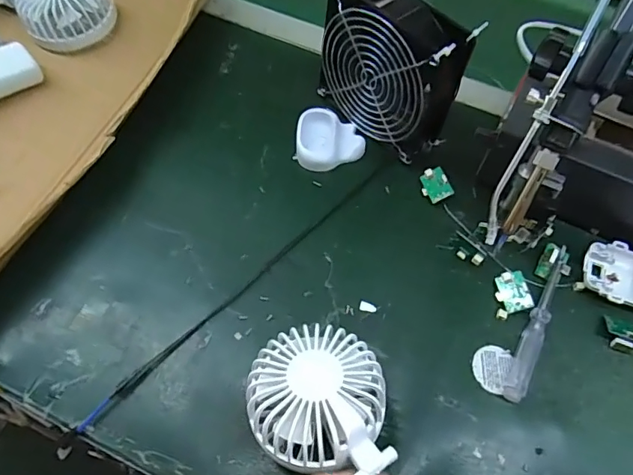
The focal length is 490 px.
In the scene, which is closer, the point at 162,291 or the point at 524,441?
the point at 524,441

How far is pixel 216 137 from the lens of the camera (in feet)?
1.483

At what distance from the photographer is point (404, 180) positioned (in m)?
0.431

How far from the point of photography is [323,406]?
0.934 feet

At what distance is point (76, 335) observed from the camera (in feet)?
1.156

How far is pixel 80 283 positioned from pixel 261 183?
6.50 inches

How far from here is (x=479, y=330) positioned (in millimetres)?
367

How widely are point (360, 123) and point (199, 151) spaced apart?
0.488 feet

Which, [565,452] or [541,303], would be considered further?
[541,303]

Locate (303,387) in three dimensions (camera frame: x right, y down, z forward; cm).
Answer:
(-0.8, 8.9, 29.0)

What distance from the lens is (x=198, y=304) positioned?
1.205 ft

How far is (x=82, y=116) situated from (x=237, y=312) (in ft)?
0.763

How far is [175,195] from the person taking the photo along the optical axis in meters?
0.415

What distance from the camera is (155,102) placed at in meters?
0.460

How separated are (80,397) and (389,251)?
0.820 feet

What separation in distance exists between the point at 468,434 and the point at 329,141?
0.261 metres

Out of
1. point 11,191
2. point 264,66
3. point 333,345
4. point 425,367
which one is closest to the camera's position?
point 333,345

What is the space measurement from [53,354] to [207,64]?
30.6 cm

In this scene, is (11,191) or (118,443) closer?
(118,443)

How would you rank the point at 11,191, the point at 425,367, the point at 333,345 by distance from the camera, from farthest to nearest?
1. the point at 11,191
2. the point at 425,367
3. the point at 333,345

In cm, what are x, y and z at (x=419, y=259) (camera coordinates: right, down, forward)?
(8.4, 1.8, 39.6)

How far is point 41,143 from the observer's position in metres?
0.426

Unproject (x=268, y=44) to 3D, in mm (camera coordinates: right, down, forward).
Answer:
(-50, -203, 514)
